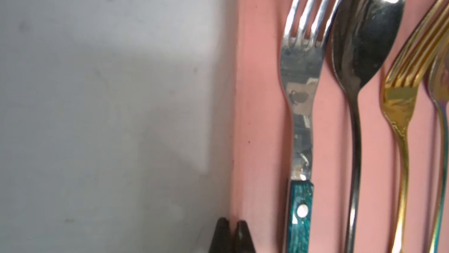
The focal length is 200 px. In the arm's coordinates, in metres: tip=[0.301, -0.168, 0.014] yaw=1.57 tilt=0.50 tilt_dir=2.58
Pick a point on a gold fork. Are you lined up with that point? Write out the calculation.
Gold fork: at (415, 57)
Where the gripper would land: (231, 223)
Offset right in the image ≈ 0.116 m
Offset up in the image ≈ 0.080 m
Image right, in the arm's axes = (cos(yaw), sin(yaw)) = (cos(1.57), sin(1.57)) = (0.001, 1.000)
Image up, in the arm's axes = (-sin(yaw), cos(yaw)) = (-1.000, 0.001)
Move = offset right × image right + offset up × image up = 0.116 × (0.001, 1.000) + 0.080 × (-1.000, 0.001) = (-0.080, 0.116) m
New position = tip + move = (0.301, -0.168) + (-0.080, 0.116) = (0.221, -0.052) m
Length of the move = √((-0.080)² + 0.116²) = 0.141 m
Lined up (within 0.02 m)? 0.141 ≥ 0.02, so no
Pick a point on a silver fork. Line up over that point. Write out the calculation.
Silver fork: at (301, 49)
Where the gripper would land: (231, 223)
Offset right in the image ≈ 0.037 m
Offset up in the image ≈ 0.080 m
Image right, in the arm's axes = (cos(yaw), sin(yaw)) = (cos(1.57), sin(1.57)) = (0.001, 1.000)
Image up, in the arm's axes = (-sin(yaw), cos(yaw)) = (-1.000, 0.001)
Move = offset right × image right + offset up × image up = 0.037 × (0.001, 1.000) + 0.080 × (-1.000, 0.001) = (-0.080, 0.037) m
New position = tip + move = (0.301, -0.168) + (-0.080, 0.037) = (0.221, -0.131) m
Length of the move = √((-0.080)² + 0.037²) = 0.088 m
Lined up before moving (within 0.02 m)? 0.088 ≥ 0.02, so no
